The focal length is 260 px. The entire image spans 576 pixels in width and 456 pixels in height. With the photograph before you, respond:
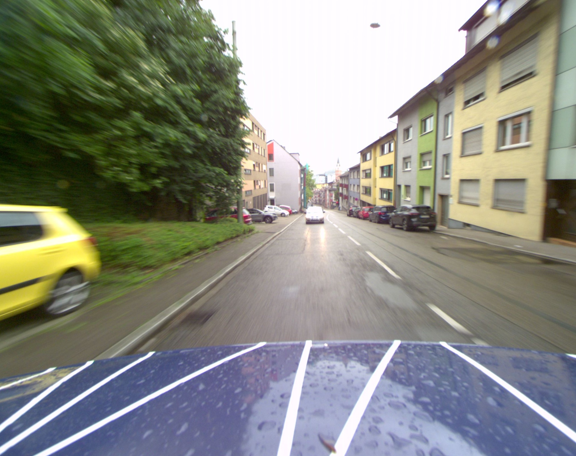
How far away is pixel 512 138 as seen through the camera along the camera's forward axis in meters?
10.7

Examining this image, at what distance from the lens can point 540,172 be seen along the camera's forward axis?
9173 millimetres

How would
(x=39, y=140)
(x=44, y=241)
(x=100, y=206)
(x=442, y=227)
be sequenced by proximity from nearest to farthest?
(x=44, y=241)
(x=39, y=140)
(x=100, y=206)
(x=442, y=227)

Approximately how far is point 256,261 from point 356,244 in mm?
4795

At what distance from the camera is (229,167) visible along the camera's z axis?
13.2 m

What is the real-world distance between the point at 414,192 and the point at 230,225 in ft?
54.2

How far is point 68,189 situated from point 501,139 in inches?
651

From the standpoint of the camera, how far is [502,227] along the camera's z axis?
448 inches

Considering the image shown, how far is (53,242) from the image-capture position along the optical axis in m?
3.78

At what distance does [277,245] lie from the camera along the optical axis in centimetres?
1145

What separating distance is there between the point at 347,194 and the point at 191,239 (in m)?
62.4

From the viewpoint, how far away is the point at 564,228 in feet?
28.6

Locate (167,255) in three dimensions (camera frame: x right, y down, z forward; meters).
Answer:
(-2.89, 0.64, 6.72)

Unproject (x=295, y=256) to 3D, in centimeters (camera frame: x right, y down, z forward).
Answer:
(28, 93, 874)

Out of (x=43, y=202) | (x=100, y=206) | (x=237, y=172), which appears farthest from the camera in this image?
(x=237, y=172)

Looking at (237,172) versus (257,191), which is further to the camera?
(257,191)

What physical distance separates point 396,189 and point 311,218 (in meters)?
9.90

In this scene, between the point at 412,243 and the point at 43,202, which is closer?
the point at 43,202

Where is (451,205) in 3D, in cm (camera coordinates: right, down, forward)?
(1046, -141, 1581)

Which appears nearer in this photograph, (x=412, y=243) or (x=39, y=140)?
(x=39, y=140)

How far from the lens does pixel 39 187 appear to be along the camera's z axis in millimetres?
6442

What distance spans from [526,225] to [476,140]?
557 centimetres

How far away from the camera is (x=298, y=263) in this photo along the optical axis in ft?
25.4
